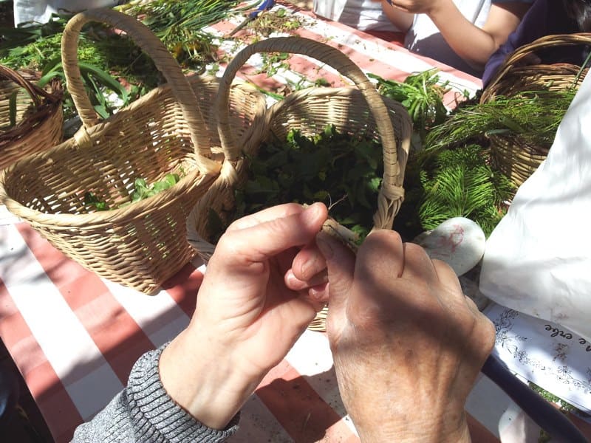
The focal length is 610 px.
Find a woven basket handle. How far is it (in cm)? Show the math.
Position in the image: (346, 71)
Edges: (241, 50), (401, 174)
Span in pixels = √((401 − 241)² + (174 − 50)²) = 202 px
Actual span ≈ 23.0 cm
Distance = focal length × actual span / span in pixels = 610 × 23.0 / 202 = 69.5 cm
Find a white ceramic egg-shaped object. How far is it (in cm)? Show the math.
Position in the image: (456, 244)
Edges: (420, 239), (484, 247)
Span in pixels = √((484 − 420)² + (247 − 239)²) = 64 px
Actual span ≈ 8.2 cm
Distance = focal length × actual span / span in pixels = 610 × 8.2 / 64 = 78.2 cm
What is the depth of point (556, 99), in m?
0.872
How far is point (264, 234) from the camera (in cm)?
57.9
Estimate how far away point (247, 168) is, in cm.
85.0
